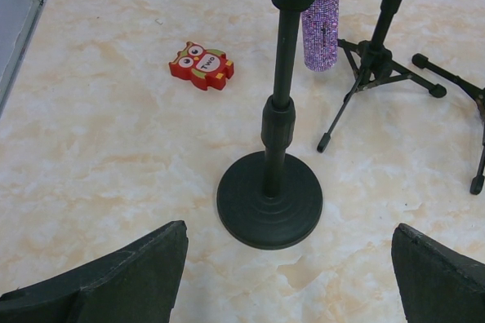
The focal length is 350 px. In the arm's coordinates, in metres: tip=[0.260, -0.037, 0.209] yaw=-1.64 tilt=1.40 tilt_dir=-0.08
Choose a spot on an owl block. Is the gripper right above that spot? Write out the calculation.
Owl block: at (202, 66)
Where the gripper would land: (269, 317)
Error right in the image ≈ -0.091 m
Error up in the image ≈ 0.287 m
Image right, in the arm's axes = (cos(yaw), sin(yaw)) = (cos(-1.64), sin(-1.64)) = (-0.069, -0.998)
Image up, in the arm's axes = (-sin(yaw), cos(yaw)) = (0.998, -0.069)
Move = error right × image right + error up × image up = -0.091 × (-0.069, -0.998) + 0.287 × (0.998, -0.069) = (0.293, 0.071) m
Target = tip + move = (0.260, -0.037) + (0.293, 0.071) = (0.553, 0.034) m
Length of the move = √(0.293² + 0.071²) = 0.301 m
Lined up (within 0.02 m)? 0.301 ≥ 0.02, so no
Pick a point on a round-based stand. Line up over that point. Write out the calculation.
Round-based stand: at (269, 223)
Where the gripper would land: (269, 317)
Error right in the image ≈ -0.003 m
Error up in the image ≈ 0.085 m
Image right, in the arm's axes = (cos(yaw), sin(yaw)) = (cos(-1.64), sin(-1.64)) = (-0.069, -0.998)
Image up, in the arm's axes = (-sin(yaw), cos(yaw)) = (0.998, -0.069)
Move = error right × image right + error up × image up = -0.003 × (-0.069, -0.998) + 0.085 × (0.998, -0.069) = (0.085, -0.003) m
Target = tip + move = (0.260, -0.037) + (0.085, -0.003) = (0.345, -0.040) m
Length of the move = √(0.085² + (-0.003)²) = 0.085 m
Already lined up (within 0.02 m)? 0.085 ≥ 0.02, so no
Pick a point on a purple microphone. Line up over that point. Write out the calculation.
Purple microphone: at (319, 17)
Where the gripper would land: (269, 317)
Error right in the image ≈ 0.039 m
Error up in the image ≈ 0.261 m
Image right, in the arm's axes = (cos(yaw), sin(yaw)) = (cos(-1.64), sin(-1.64)) = (-0.069, -0.998)
Image up, in the arm's axes = (-sin(yaw), cos(yaw)) = (0.998, -0.069)
Move = error right × image right + error up × image up = 0.039 × (-0.069, -0.998) + 0.261 × (0.998, -0.069) = (0.258, -0.057) m
Target = tip + move = (0.260, -0.037) + (0.258, -0.057) = (0.518, -0.094) m
Length of the move = √(0.258² + (-0.057)²) = 0.264 m
Already lined up (within 0.02 m)? 0.264 ≥ 0.02, so no
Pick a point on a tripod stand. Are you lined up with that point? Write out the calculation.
Tripod stand: at (377, 64)
Where the gripper would land: (269, 317)
Error right in the image ≈ 0.115 m
Error up in the image ≈ 0.265 m
Image right, in the arm's axes = (cos(yaw), sin(yaw)) = (cos(-1.64), sin(-1.64)) = (-0.069, -0.998)
Image up, in the arm's axes = (-sin(yaw), cos(yaw)) = (0.998, -0.069)
Move = error right × image right + error up × image up = 0.115 × (-0.069, -0.998) + 0.265 × (0.998, -0.069) = (0.257, -0.133) m
Target = tip + move = (0.260, -0.037) + (0.257, -0.133) = (0.517, -0.170) m
Length of the move = √(0.257² + (-0.133)²) = 0.289 m
Lined up (within 0.02 m)? 0.289 ≥ 0.02, so no
